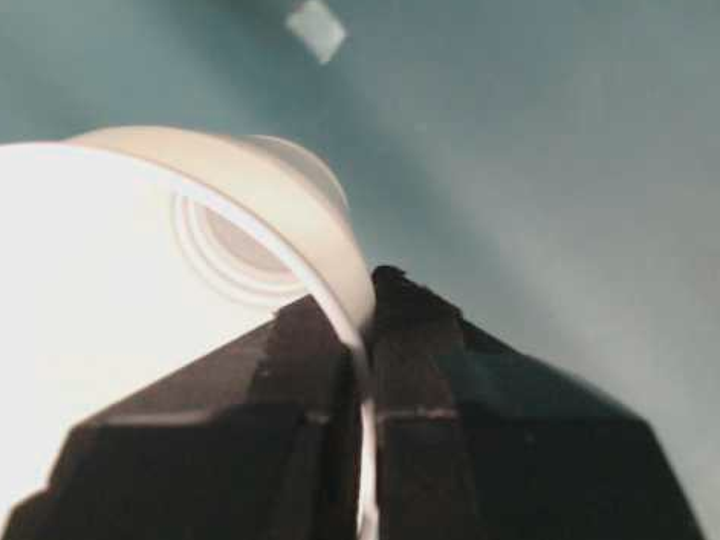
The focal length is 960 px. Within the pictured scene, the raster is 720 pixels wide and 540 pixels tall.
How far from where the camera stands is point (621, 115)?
0.30 meters

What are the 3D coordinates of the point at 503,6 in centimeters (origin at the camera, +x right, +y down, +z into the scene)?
(4.3, -8.0, 28.9)

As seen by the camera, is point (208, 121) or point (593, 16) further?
point (208, 121)

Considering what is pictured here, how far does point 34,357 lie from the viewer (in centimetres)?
14.9

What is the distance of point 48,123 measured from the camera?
335 millimetres

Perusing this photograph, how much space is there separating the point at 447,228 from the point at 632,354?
79mm

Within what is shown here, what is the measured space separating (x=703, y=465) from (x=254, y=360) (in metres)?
0.30

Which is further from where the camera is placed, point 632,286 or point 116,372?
point 632,286

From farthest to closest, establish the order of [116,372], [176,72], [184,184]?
[176,72] > [116,372] > [184,184]

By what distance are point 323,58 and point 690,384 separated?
0.554 feet

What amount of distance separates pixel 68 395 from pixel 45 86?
20.5 centimetres

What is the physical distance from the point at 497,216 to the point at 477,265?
2.0 centimetres

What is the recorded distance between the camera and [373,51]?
0.994 ft

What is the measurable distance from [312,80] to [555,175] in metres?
0.08

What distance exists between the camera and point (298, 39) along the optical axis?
30.6 centimetres

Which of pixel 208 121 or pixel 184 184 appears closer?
pixel 184 184

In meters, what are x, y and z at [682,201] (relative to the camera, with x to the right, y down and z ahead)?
(0.104, -0.022, 0.303)

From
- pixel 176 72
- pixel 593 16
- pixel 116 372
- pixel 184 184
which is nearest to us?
pixel 184 184

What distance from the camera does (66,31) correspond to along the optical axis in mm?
321

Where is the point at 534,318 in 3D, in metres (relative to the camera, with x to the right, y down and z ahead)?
(0.061, 0.017, 0.333)

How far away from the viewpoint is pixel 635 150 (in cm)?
29.9

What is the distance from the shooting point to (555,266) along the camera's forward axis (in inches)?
12.72

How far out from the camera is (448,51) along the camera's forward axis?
11.72 inches
